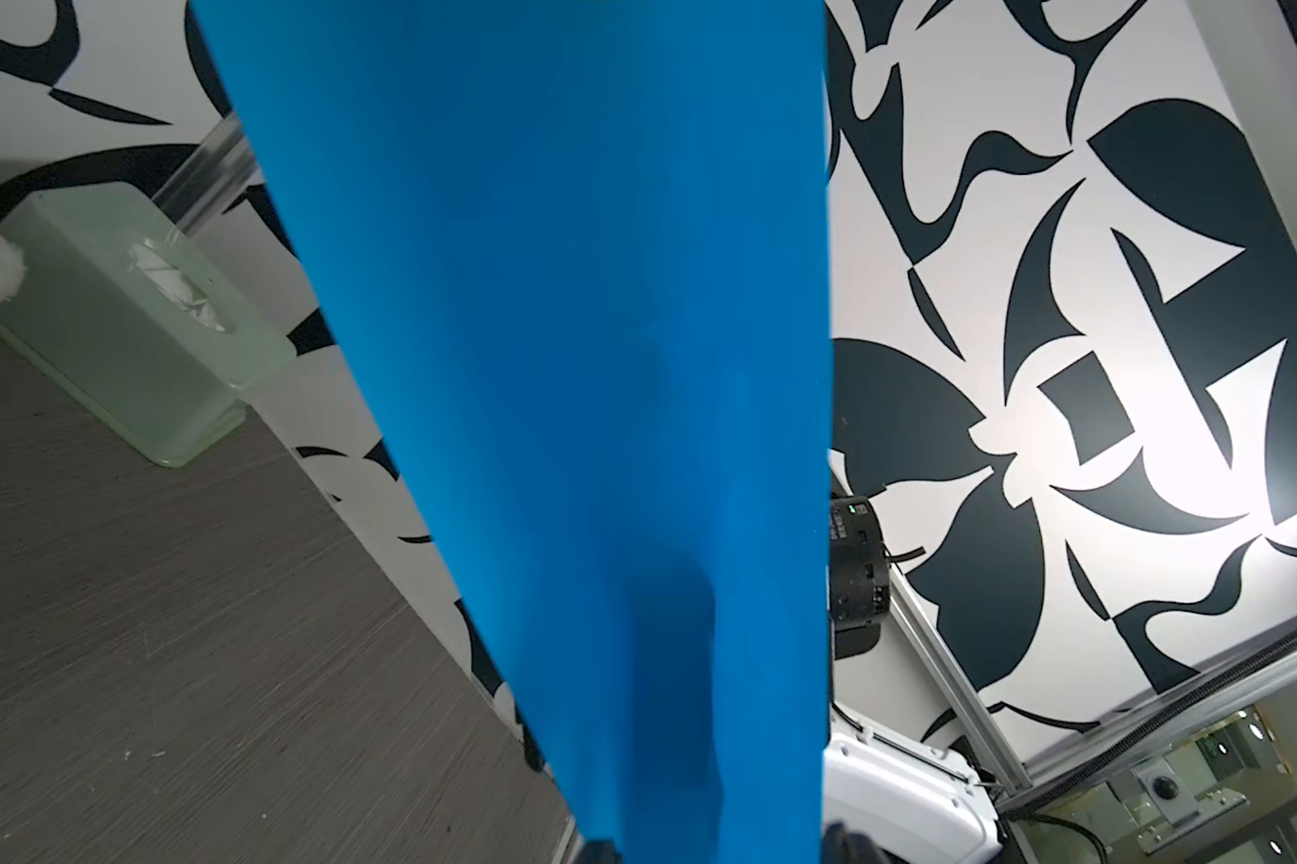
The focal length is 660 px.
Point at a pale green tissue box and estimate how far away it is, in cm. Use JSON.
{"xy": [135, 324], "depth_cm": 51.6}
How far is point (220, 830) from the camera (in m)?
0.460
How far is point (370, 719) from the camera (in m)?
0.612
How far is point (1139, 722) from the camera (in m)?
0.732
